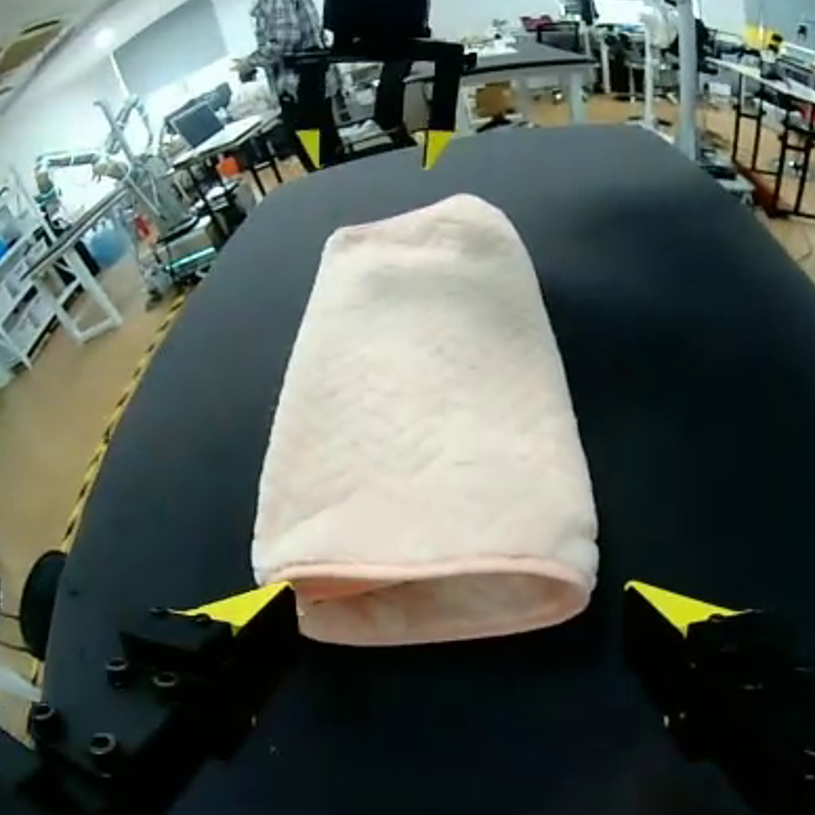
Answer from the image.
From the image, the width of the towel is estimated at seventeen centimetres.
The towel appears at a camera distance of twenty centimetres.
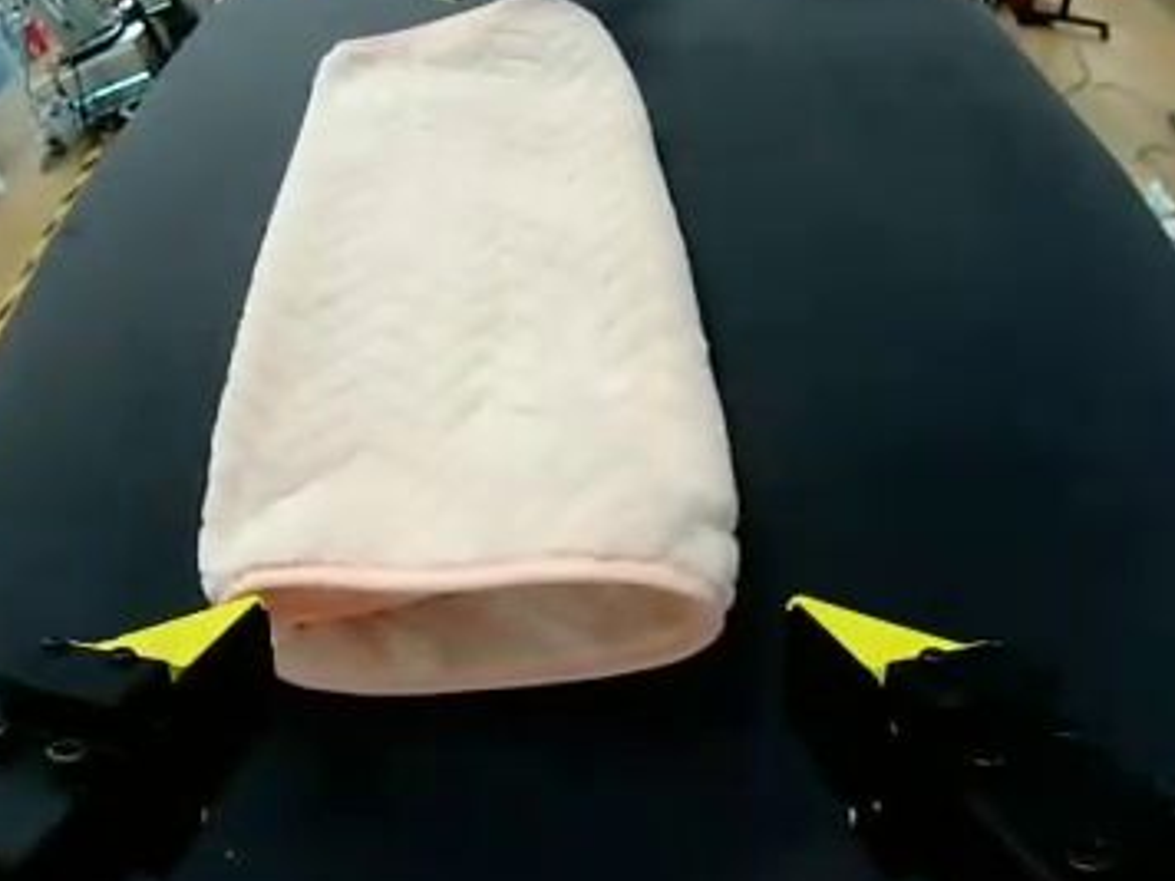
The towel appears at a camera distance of nineteen centimetres.
